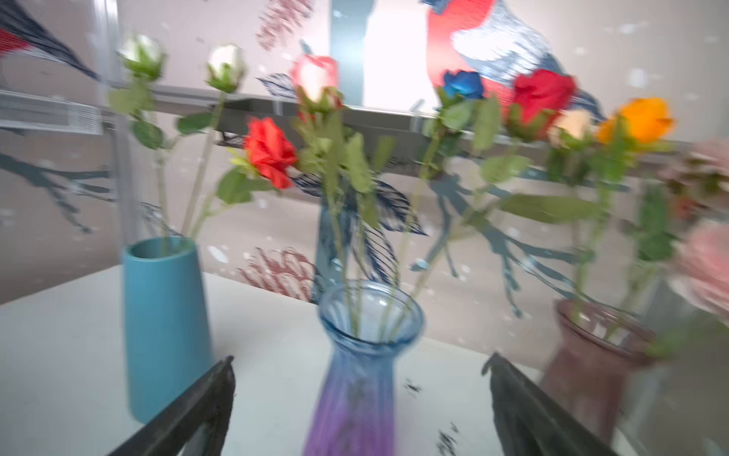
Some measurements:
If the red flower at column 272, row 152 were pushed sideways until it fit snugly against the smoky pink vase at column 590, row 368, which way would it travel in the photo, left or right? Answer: right
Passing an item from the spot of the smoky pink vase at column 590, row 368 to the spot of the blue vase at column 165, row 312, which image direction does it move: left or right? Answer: left
